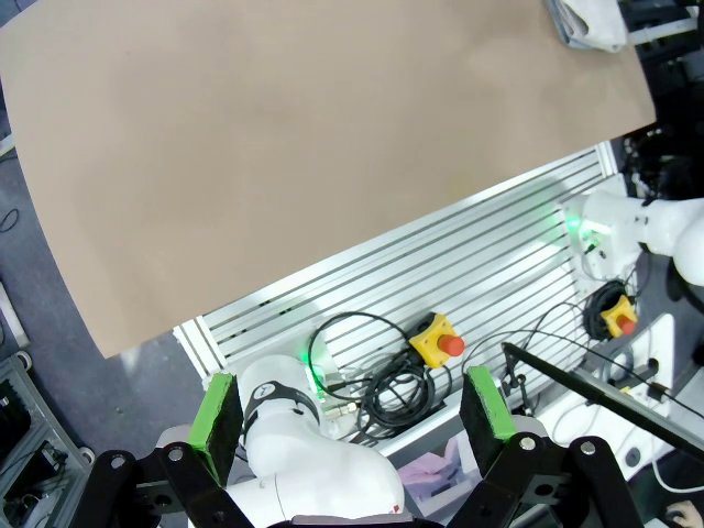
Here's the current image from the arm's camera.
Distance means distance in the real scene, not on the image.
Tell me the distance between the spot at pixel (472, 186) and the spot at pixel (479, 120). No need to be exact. approximately 109 mm
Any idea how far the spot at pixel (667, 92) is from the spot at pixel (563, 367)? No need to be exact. approximately 1768 mm
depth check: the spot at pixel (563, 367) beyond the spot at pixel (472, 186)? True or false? true
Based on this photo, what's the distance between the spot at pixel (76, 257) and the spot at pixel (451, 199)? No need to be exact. approximately 574 mm
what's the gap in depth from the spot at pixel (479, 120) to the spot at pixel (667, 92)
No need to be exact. approximately 898 mm
